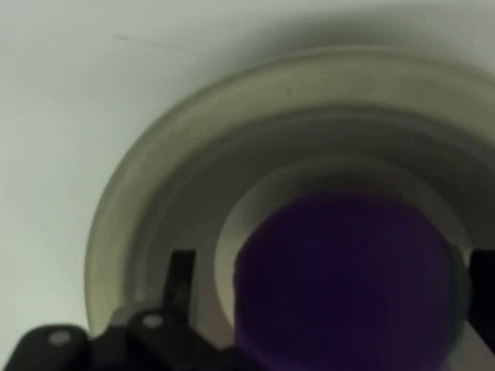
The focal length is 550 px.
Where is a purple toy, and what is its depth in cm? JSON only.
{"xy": [347, 293], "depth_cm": 14.7}
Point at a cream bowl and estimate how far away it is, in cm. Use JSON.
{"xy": [370, 79], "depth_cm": 14.2}
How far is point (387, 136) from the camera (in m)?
0.160
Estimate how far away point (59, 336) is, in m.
0.110
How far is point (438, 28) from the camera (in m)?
0.164
